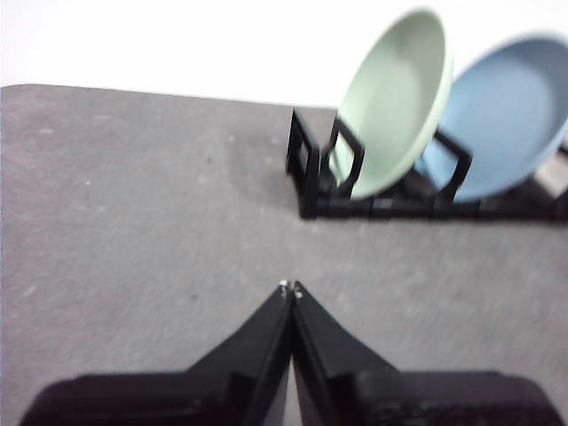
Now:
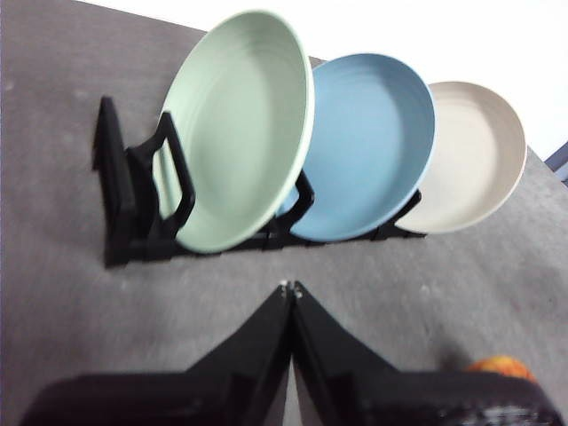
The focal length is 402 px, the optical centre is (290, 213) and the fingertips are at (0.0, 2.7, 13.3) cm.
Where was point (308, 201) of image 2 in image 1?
[466, 164]
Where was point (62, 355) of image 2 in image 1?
[274, 257]
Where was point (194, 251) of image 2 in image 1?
[367, 210]
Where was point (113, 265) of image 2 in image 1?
[305, 218]
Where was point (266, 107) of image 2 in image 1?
[416, 86]
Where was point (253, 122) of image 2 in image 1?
[406, 101]
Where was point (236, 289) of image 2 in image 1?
[408, 240]
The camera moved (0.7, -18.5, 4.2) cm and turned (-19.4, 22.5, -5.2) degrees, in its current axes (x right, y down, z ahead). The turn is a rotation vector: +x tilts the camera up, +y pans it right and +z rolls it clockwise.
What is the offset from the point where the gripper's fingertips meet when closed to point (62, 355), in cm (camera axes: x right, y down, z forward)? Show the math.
Match in image 1: (274, 257)
Lens distortion: small
Corrected for the turn = (274, 257) rotated by (19.4, -22.5, 5.2) degrees = (103, 105)
Parallax in y = 105 - 355 = -250 px
Pixels from centre = 105 - 213 = -108 px
Depth = (focal length * move down - pixels from centre * move ahead) / parallax = (402 * (-18.5) - (-108) * 4.2) / (-250) = (-7437 - (-453.6)) / (-250) = -6983.4 / (-250) = 27.9 cm
Right of the camera = (x - centre x) * depth / focal length = (62 - 290) * 27.9 / 402 = -15.8 cm
Down from the camera = (y - centre y) * depth / focal length = (355 - 213) * 27.9 / 402 = 9.9 cm
From the fingertips = (right, down, depth) - fingertips = (-15.8, 9.9, 27.9) - (0.0, 2.7, 13.3) = (-15.8, 7.2, 14.6) cm
Between the fingers? no
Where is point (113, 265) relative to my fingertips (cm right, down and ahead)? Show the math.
Match in image 1: (305, 218)
Lens distortion: small
Corrected for the turn = (305, 218) rotated by (19.4, -22.5, 5.2) degrees = (142, 64)
Parallax in y = 64 - 265 = -201 px
Pixels from centre = 64 - 213 = -149 px
Depth = (focal length * move down - pixels from centre * move ahead) / parallax = (402 * (-18.5) - (-149) * 4.2) / (-201) = (-7437 - (-625.8)) / (-201) = -6811.2 / (-201) = 33.9 cm
Right of the camera = (x - centre x) * depth / focal length = (113 - 290) * 33.9 / 402 = -14.9 cm
Down from the camera = (y - centre y) * depth / focal length = (265 - 213) * 33.9 / 402 = 4.4 cm
From the fingertips = (right, down, depth) - fingertips = (-14.9, 4.4, 33.9) - (0.0, 2.7, 13.3) = (-14.9, 1.7, 20.6) cm
Between the fingers? no
